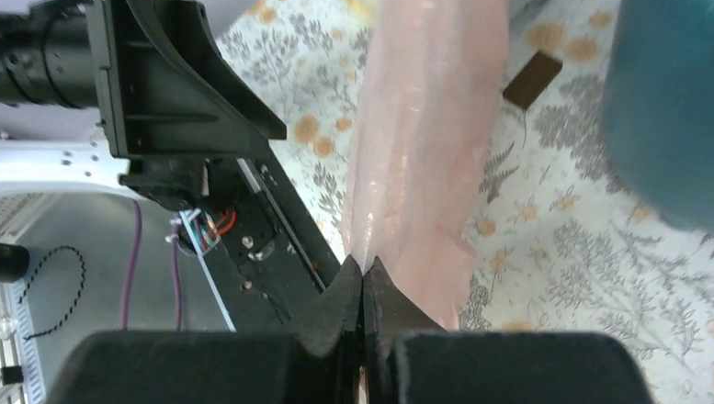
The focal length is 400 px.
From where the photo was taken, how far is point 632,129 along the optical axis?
267mm

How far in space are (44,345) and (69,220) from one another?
0.669 ft

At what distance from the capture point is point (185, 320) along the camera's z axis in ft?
1.734

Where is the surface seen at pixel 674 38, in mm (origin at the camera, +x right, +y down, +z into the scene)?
(135, -70, 166)

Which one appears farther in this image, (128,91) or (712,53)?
(128,91)

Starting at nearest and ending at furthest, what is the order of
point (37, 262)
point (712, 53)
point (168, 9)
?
point (712, 53)
point (168, 9)
point (37, 262)

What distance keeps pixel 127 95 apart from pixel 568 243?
374mm

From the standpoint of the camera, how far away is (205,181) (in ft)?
1.459

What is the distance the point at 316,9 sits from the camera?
0.580 meters

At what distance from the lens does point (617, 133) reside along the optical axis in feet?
0.995

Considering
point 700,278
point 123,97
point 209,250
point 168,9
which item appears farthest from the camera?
point 209,250

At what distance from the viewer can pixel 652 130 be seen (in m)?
0.239

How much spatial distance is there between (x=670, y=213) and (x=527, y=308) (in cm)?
14.2

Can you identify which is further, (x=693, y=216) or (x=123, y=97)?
(x=693, y=216)

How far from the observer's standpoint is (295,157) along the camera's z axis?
1.728ft

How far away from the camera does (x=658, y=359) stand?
0.321m

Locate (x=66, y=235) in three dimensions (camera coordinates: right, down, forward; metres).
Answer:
(-0.493, 0.057, 0.678)

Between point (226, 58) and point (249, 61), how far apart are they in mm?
50

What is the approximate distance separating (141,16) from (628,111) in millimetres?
302

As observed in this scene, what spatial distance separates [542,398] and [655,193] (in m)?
0.348

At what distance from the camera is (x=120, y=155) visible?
226mm

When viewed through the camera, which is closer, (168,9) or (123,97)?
(123,97)

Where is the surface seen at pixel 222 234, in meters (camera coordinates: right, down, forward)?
(-0.179, 0.044, 0.533)
